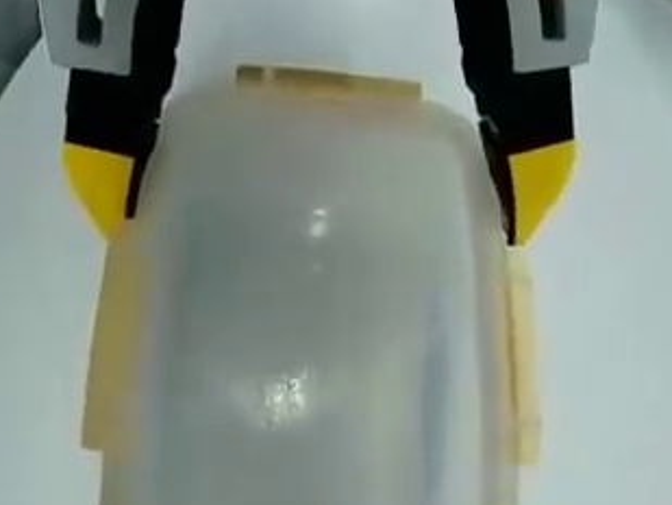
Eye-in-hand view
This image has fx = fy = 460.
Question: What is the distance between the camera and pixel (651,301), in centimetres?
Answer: Around 22.2 cm.

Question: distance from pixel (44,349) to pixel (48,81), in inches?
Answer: Around 6.6 in.

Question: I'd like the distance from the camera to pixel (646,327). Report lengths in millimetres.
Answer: Around 214 mm.

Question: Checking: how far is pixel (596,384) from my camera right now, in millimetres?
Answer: Around 195 mm.

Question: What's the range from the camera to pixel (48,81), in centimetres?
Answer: Around 22.7 cm.

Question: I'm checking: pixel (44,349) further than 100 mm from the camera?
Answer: Yes.

